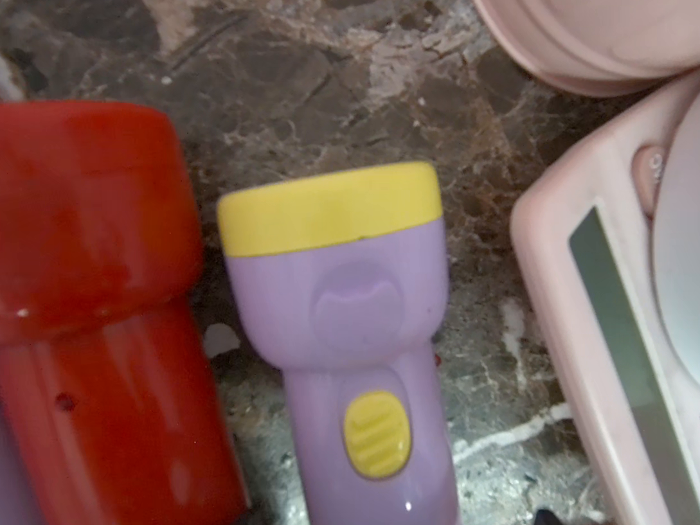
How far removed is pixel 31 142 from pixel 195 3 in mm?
55

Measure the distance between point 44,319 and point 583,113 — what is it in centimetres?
13.3

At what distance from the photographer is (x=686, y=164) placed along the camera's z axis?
8.9 centimetres

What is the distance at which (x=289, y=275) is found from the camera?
0.249ft

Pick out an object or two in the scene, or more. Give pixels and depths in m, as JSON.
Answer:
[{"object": "pink calculator", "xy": [633, 370], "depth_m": 0.091}, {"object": "lilac flashlight", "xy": [368, 370], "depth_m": 0.081}]

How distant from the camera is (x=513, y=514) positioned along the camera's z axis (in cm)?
13.3

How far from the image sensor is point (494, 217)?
0.12m

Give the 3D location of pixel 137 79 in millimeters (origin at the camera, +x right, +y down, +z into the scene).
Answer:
(-48, -39, 108)

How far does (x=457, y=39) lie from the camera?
11.4 cm

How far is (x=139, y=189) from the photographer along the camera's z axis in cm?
7.7

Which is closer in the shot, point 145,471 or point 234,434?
point 145,471

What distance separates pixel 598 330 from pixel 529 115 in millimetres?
62

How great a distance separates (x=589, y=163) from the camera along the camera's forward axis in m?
0.09

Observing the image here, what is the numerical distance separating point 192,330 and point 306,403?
0.088ft

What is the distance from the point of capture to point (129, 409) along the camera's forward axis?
8.1 cm

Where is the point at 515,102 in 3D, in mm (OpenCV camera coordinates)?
(46, -41, 117)

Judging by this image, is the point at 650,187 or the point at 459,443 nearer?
the point at 650,187

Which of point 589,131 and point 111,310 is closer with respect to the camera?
point 111,310
